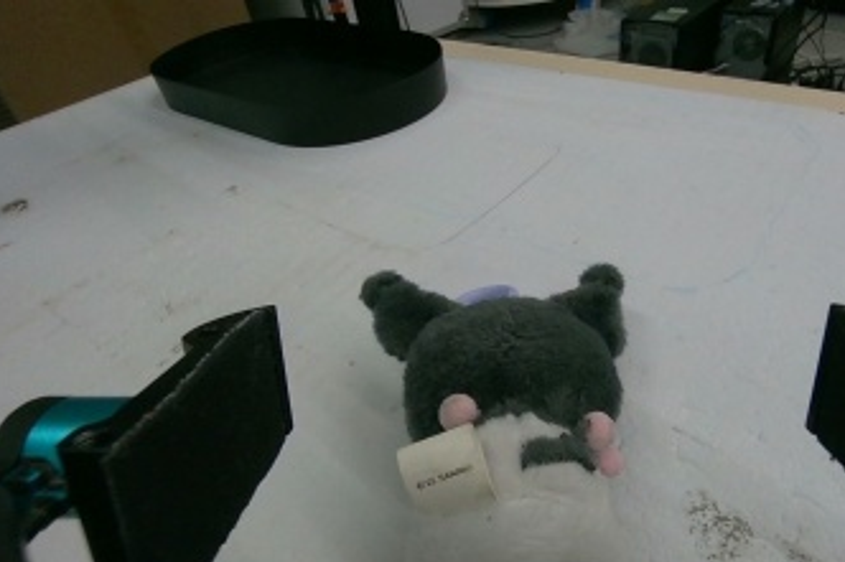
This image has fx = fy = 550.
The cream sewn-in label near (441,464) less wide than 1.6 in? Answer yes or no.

Yes

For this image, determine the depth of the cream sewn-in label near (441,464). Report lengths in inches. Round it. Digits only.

5

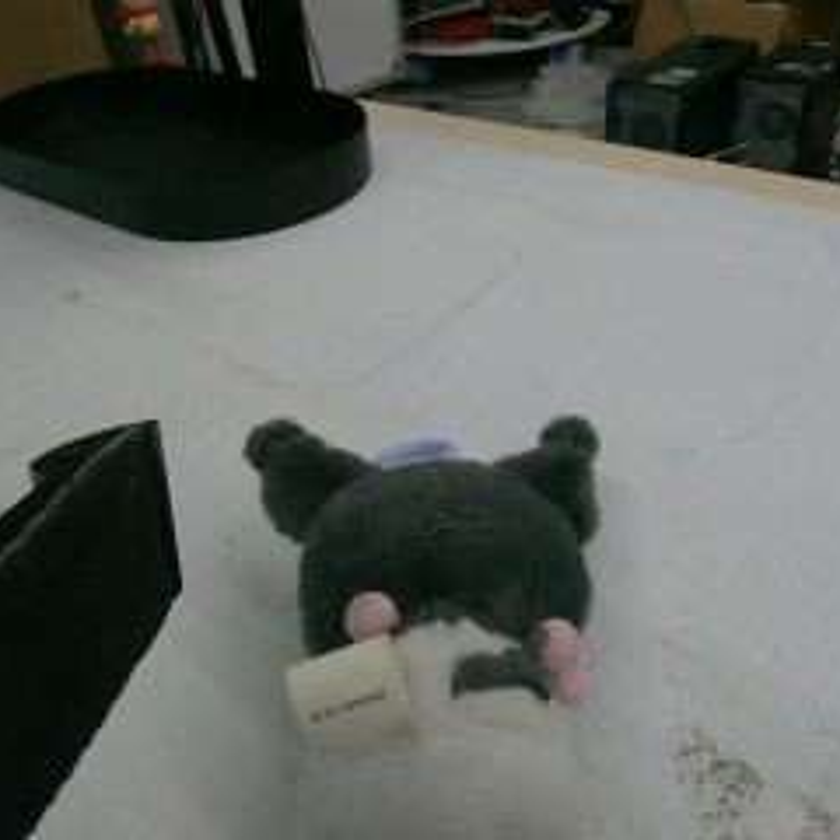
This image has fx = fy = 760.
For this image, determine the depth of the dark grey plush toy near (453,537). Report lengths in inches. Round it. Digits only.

6

